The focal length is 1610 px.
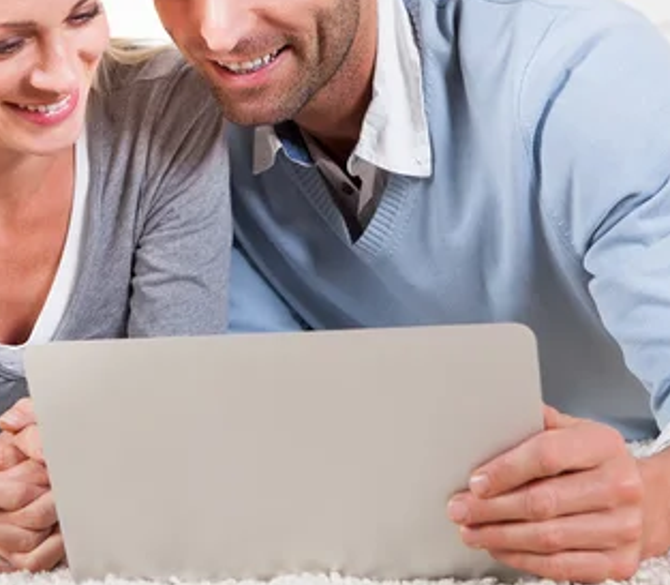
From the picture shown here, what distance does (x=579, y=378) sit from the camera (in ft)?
5.89

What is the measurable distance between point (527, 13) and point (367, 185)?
248 millimetres

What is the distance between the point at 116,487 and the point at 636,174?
0.55 m

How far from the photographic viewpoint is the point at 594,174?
4.72 ft

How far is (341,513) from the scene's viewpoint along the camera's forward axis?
1.13m

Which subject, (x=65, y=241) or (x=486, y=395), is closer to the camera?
(x=486, y=395)

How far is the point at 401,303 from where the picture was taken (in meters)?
1.70

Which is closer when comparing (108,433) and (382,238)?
(108,433)

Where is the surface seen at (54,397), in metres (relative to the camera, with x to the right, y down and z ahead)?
(-0.19, 0.07, 1.10)

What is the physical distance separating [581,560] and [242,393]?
0.25 m

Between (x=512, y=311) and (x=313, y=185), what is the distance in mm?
243

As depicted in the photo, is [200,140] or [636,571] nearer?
[636,571]

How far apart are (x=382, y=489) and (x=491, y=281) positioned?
0.57 metres

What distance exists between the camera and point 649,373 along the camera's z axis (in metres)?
1.40

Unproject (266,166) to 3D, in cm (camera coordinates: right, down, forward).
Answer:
(-7, -13, 169)

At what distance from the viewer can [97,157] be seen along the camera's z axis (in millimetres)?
1661

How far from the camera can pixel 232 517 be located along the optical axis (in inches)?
44.9

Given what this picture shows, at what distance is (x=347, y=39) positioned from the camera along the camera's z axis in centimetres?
156

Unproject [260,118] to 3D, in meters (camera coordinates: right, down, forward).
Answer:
(-0.07, -0.17, 1.54)

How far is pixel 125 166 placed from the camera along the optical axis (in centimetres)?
166

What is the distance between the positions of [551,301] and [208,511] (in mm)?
640
